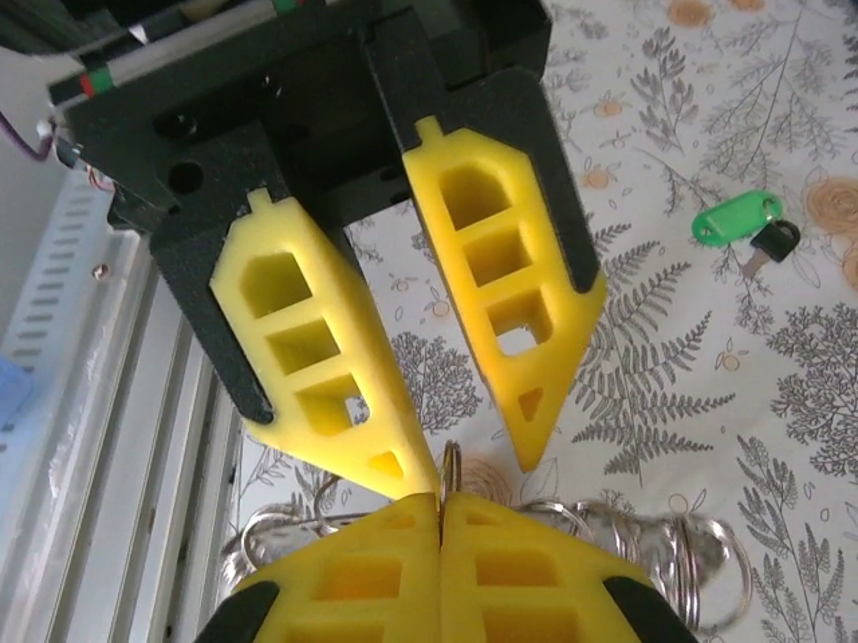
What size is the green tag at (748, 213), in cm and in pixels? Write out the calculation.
Real size ≈ 5.0 cm
Edges: (694, 237), (780, 199)
Apparent size = √((780 − 694)² + (237 − 199)²) = 94 px
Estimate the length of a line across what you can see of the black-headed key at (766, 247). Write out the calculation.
Real size ≈ 1.8 cm
Edges: (755, 236), (781, 262)
Apparent size = √((781 − 755)² + (262 − 236)²) = 37 px
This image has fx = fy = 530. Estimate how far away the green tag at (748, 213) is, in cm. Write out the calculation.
Depth = focal length × real size / apparent size = 530 × 5.0 / 94 = 28.2 cm
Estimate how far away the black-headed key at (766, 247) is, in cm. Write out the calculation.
Depth = focal length × real size / apparent size = 530 × 1.8 / 37 = 25.8 cm
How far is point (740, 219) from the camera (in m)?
0.275
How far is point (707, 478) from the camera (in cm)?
22.8
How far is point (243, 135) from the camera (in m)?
0.092
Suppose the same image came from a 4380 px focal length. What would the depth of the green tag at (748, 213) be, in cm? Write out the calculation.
Depth = focal length × real size / apparent size = 4380 × 5.0 / 94 = 233.0 cm
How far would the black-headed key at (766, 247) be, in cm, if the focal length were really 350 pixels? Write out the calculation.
Depth = focal length × real size / apparent size = 350 × 1.8 / 37 = 17.0 cm
